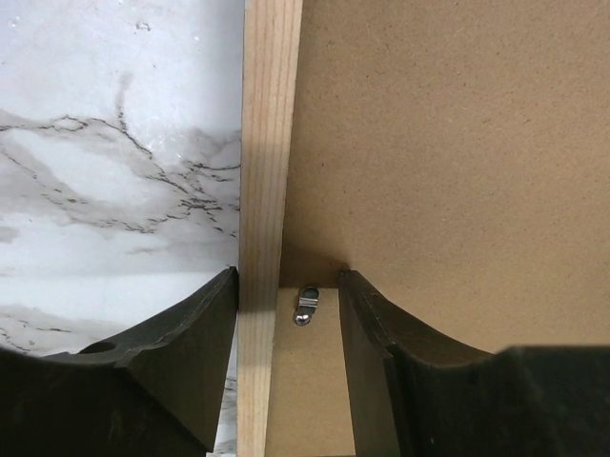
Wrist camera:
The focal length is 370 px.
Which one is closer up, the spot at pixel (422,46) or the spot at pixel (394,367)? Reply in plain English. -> Between the spot at pixel (394,367) and the spot at pixel (422,46), the nearer to the camera turns out to be the spot at pixel (394,367).
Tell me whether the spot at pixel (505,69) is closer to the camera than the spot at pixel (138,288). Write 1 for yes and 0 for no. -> 1
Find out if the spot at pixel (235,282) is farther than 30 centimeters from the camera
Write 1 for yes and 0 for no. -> 0
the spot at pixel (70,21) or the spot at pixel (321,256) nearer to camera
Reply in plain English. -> Comparing the spot at pixel (70,21) and the spot at pixel (321,256), the smaller distance from the camera belongs to the spot at pixel (70,21).
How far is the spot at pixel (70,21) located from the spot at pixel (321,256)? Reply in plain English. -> In the real scene, the spot at pixel (70,21) and the spot at pixel (321,256) are separated by 11.4 centimeters, point to point.
